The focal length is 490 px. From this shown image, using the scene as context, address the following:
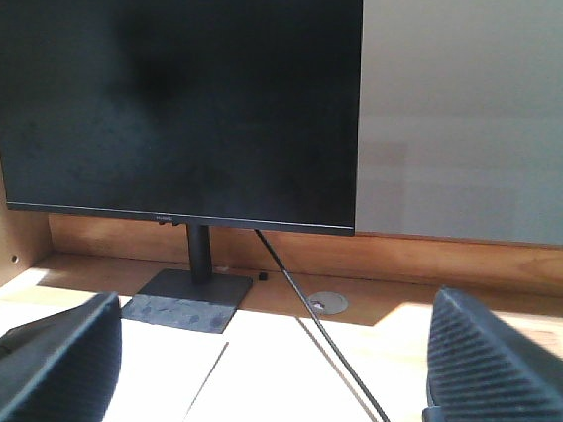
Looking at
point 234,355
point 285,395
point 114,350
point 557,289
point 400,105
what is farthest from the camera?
point 400,105

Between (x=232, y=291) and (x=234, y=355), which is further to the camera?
(x=232, y=291)

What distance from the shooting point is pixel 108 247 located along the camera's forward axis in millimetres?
955

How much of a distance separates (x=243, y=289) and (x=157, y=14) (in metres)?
0.429

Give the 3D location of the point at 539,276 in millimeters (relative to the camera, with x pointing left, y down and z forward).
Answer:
(-395, 101, 764)

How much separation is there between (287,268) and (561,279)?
42.7 cm

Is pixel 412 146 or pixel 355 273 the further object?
pixel 412 146

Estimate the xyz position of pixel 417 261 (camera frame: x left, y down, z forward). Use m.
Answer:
(-0.222, 0.082, 0.805)

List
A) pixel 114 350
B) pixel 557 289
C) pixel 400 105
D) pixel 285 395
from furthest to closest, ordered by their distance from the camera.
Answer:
pixel 400 105 > pixel 557 289 > pixel 285 395 > pixel 114 350

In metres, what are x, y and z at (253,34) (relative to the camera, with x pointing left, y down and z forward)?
(0.033, -0.212, 0.589)

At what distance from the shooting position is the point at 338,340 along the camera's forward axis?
0.680 meters

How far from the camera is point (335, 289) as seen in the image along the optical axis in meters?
0.809

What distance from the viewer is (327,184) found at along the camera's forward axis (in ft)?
2.034

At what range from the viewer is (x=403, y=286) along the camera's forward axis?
31.87 inches

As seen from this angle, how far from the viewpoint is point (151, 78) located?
64.1 cm

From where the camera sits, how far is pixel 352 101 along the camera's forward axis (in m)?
0.580

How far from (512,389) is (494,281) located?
0.761 meters

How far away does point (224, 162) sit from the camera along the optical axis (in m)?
0.651

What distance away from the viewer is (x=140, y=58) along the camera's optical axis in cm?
63.8

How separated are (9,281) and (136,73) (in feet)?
1.595

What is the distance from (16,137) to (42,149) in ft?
0.149

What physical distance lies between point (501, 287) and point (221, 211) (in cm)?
45.7

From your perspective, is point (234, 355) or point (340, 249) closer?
point (234, 355)
